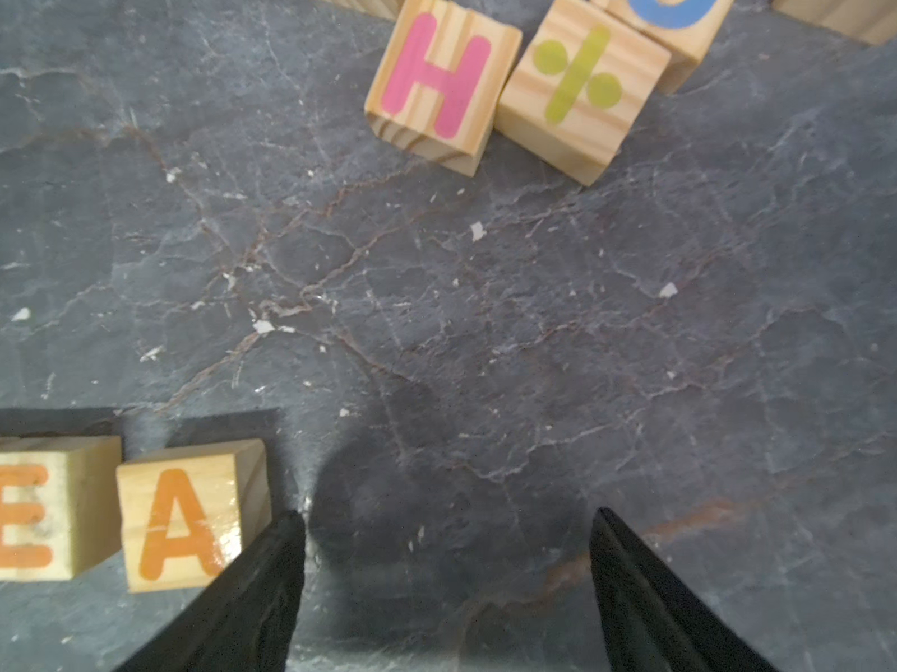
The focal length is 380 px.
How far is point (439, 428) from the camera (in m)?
0.103
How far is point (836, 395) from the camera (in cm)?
9.9
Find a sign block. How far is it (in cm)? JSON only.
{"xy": [590, 68], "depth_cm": 9.0}
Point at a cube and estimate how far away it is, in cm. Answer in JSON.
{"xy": [683, 24], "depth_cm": 8.9}
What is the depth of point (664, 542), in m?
0.100
